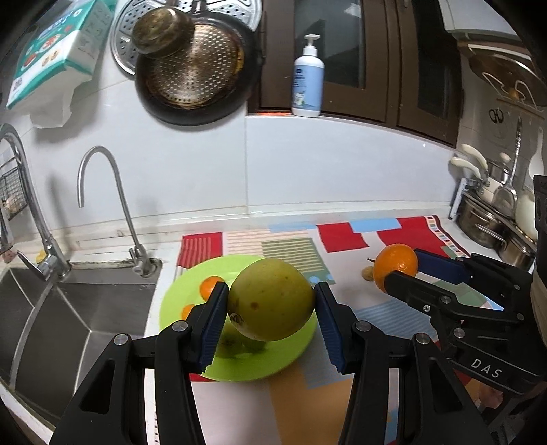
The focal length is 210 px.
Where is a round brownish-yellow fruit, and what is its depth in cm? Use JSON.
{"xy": [270, 299], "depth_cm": 10.0}
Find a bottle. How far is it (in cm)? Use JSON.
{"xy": [308, 74], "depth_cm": 31.7}
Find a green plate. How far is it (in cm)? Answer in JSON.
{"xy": [245, 367], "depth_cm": 20.5}
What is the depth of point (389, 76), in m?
0.376
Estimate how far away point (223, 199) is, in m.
0.428
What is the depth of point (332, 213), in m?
0.474
